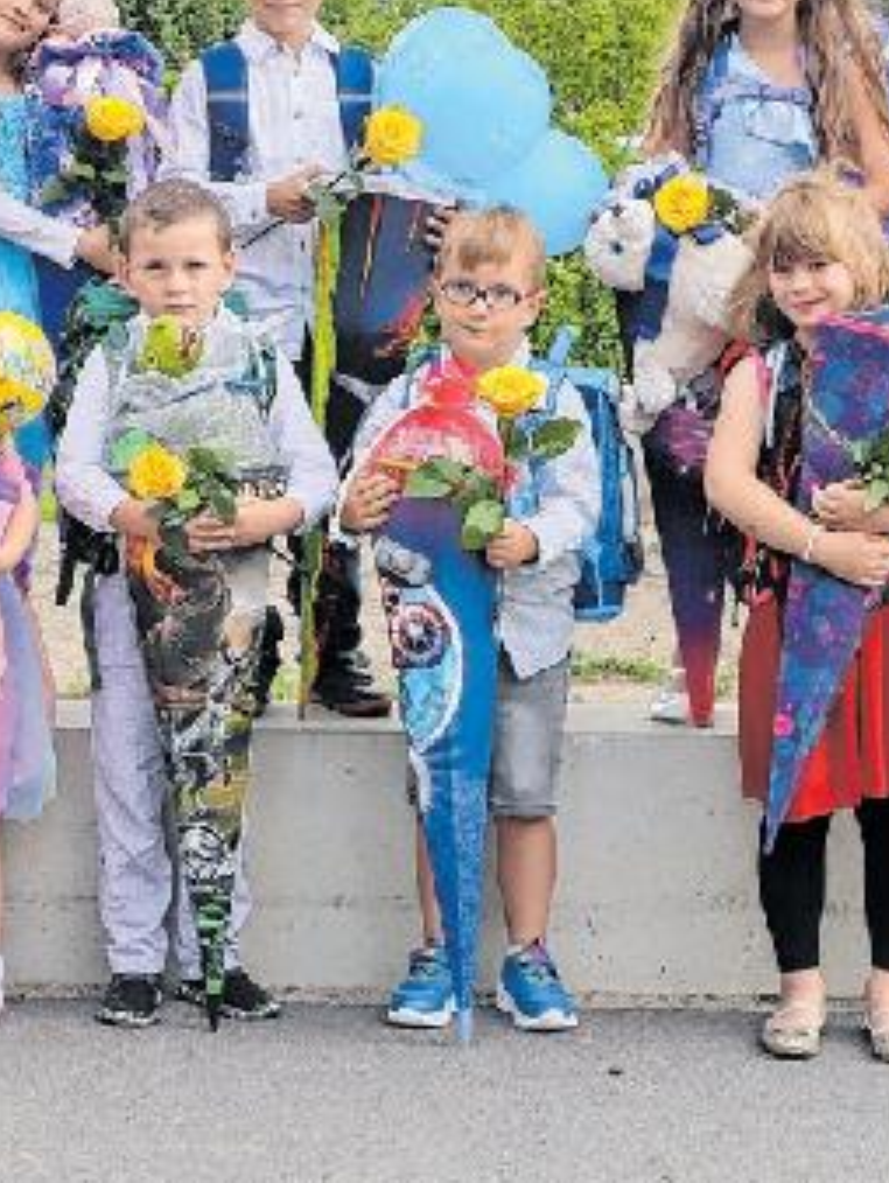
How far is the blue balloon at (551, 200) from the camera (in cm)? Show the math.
Edge pixels: (497, 177), (583, 241)
Real span ≈ 23.0 cm
Apparent span = √((583 - 497)² + (241 - 177)²) = 107 px
Focal length ≈ 2390 px
Depth = focal length × real span / apparent span = 2390 × 23.0 / 107 = 513.7 cm
